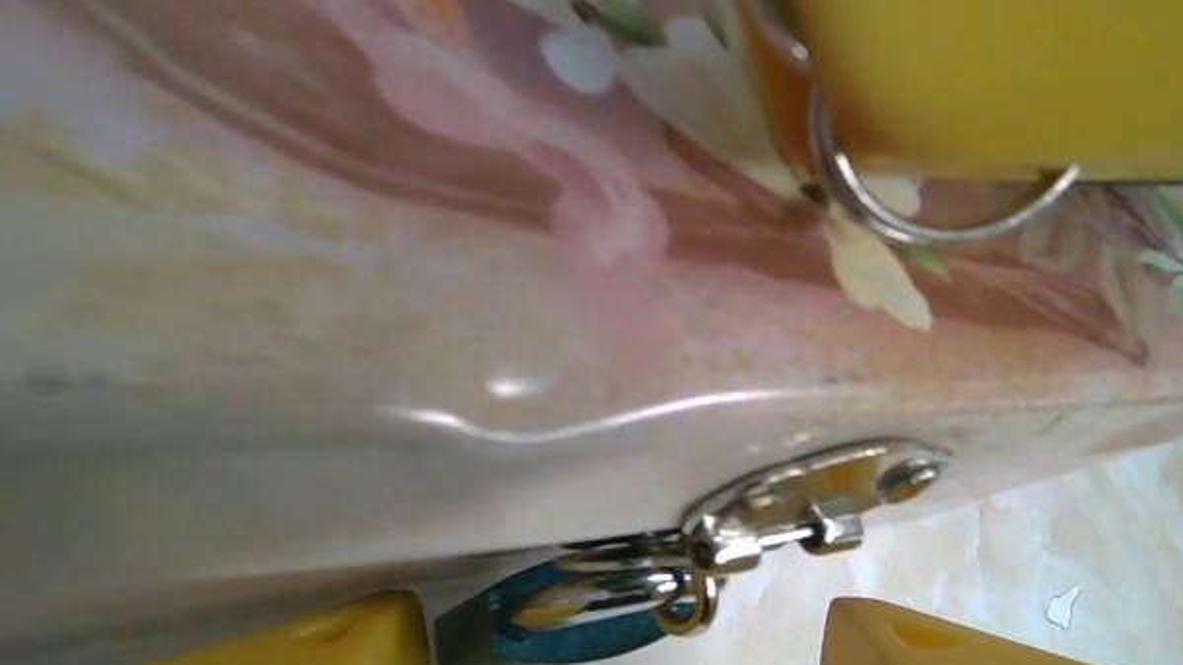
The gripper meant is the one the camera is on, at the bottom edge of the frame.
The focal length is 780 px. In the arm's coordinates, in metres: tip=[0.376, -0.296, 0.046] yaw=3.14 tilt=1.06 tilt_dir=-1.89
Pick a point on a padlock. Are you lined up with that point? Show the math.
Padlock: pixel (544, 622)
Going straight down, the gripper lands at: (625, 635)
Gap right in the image ≈ -0.011 m
Gap up in the image ≈ 0.000 m
Image right, in the arm's axes = (cos(yaw), sin(yaw)) = (cos(3.14), sin(3.14)) = (-1.000, 0.002)
Image up, in the arm's axes = (-sin(yaw), cos(yaw)) = (-0.002, -1.000)
Move = gap right * image right + gap up * image up = -0.011 * (-1.000, 0.002) + 0.000 * (-0.002, -1.000) = (0.011, 0.000) m
New position = tip + move = (0.376, -0.296) + (0.011, 0.000) = (0.387, -0.296) m
Length of the move = sqrt(0.011^2 + 0.000^2) = 0.011 m
Lined up (within 0.02 m)? 0.011 < 0.02, so yes
